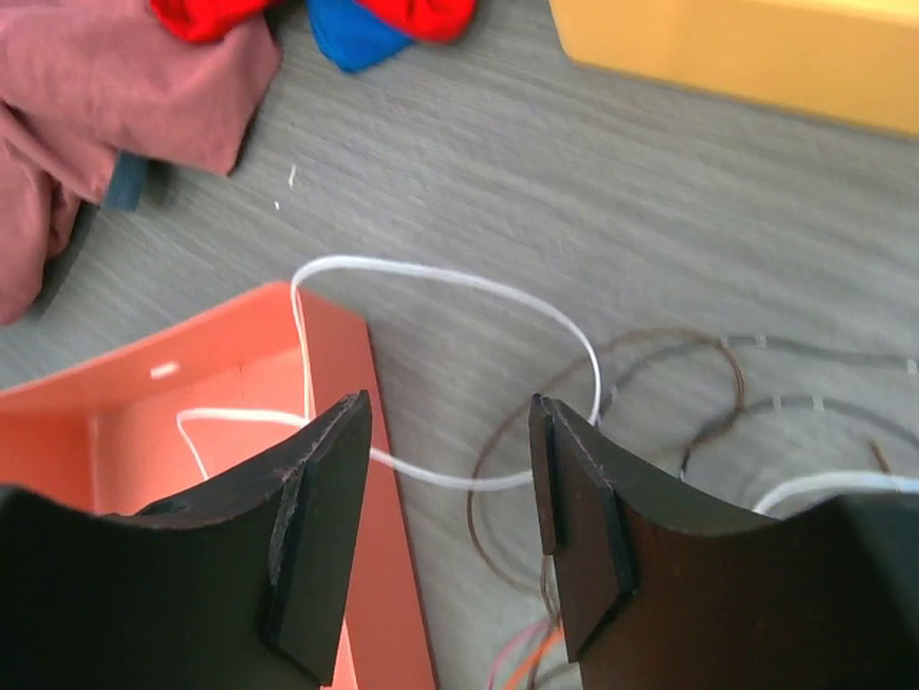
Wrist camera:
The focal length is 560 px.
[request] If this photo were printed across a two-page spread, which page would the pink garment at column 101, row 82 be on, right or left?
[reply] left
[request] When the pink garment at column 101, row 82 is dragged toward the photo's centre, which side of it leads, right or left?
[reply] right
